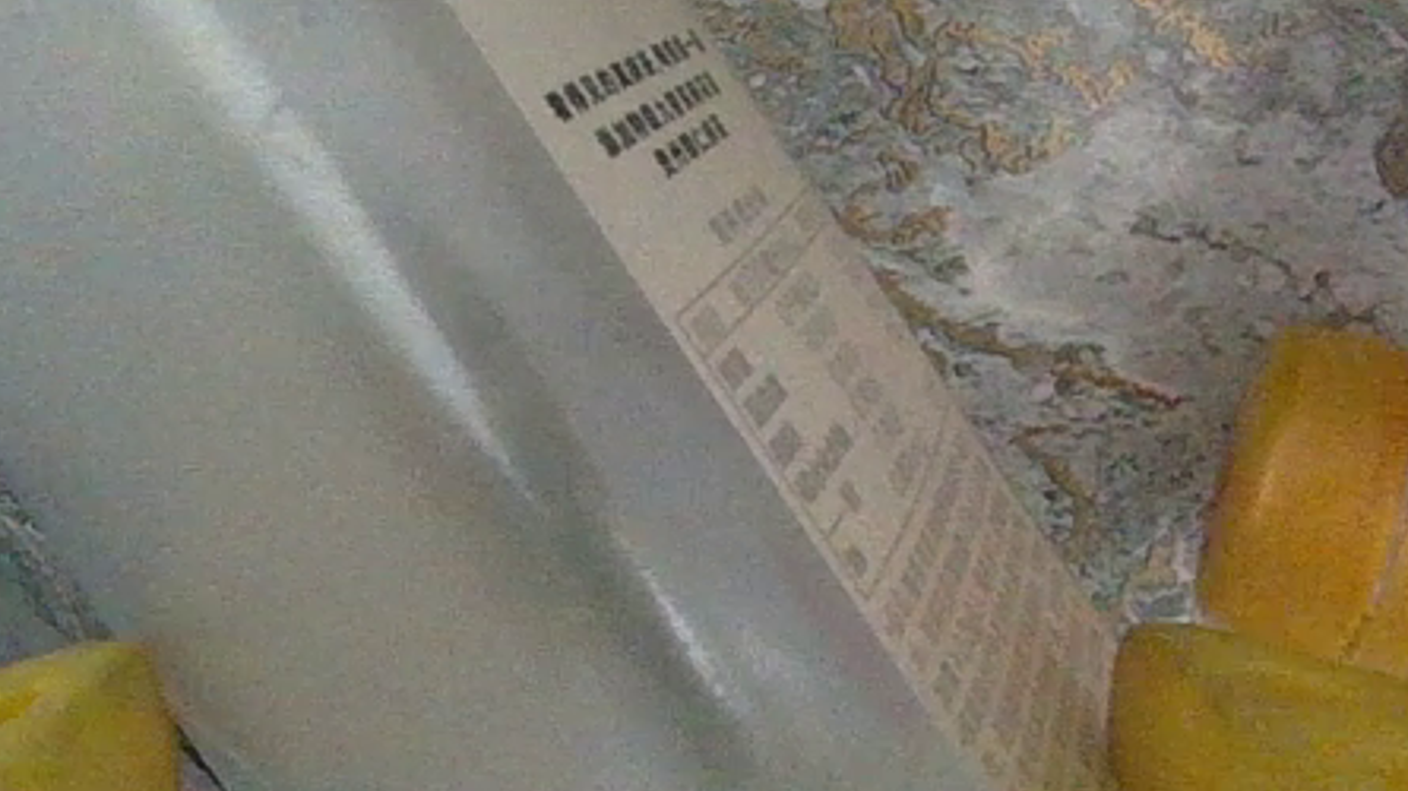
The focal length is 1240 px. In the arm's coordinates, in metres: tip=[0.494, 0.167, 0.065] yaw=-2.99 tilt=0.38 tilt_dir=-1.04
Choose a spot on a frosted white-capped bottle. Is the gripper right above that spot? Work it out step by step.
Frosted white-capped bottle: pixel (406, 416)
Where the gripper would land: (644, 693)
Gap right in the image ~ -0.010 m
Gap up in the image ~ 0.027 m
Image right, in the arm's axes = (cos(yaw), sin(yaw)) = (cos(-2.99), sin(-2.99)) = (-0.989, -0.151)
Image up, in the arm's axes = (-sin(yaw), cos(yaw)) = (0.151, -0.989)
Move = gap right * image right + gap up * image up = -0.010 * (-0.989, -0.151) + 0.027 * (0.151, -0.989) = (0.014, -0.025) m
Goal = tip + move = (0.494, 0.167) + (0.014, -0.025) = (0.508, 0.142) m
Distance to move = sqrt(0.014**2 + (-0.025)**2) = 0.029 m
Lined up (within 0.02 m)? 0.029 >= 0.02, so no
